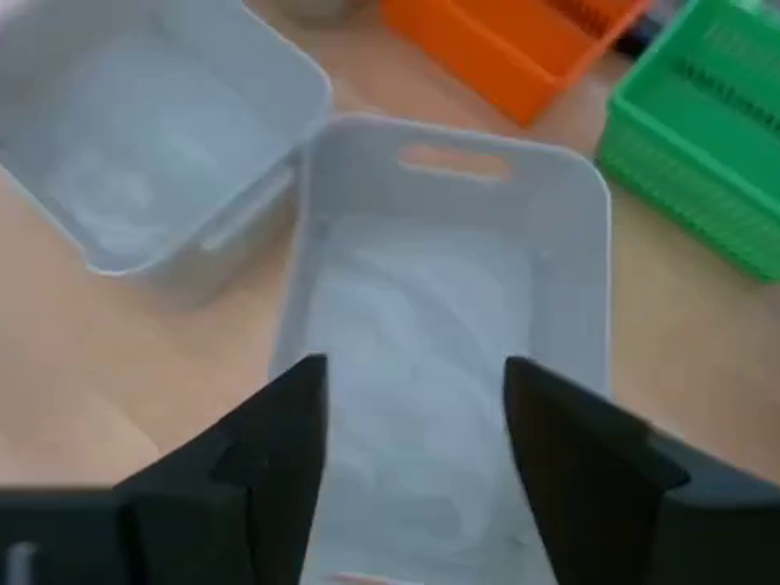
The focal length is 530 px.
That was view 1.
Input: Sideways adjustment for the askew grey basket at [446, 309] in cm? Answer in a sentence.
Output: It's 3.0 cm right.
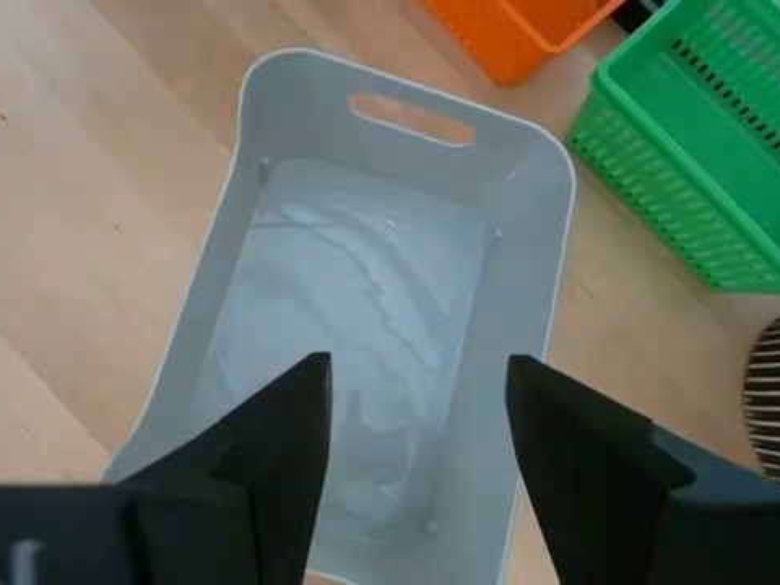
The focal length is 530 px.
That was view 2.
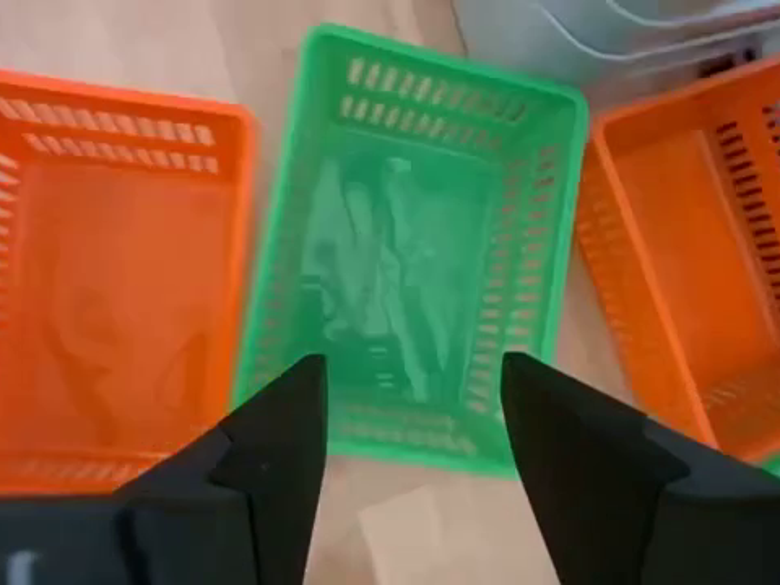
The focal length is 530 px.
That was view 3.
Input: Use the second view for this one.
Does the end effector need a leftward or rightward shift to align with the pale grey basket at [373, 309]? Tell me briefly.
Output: Left, judging by the image.
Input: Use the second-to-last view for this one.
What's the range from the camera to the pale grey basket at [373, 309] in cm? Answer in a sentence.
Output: I'd estimate 26.9 cm.
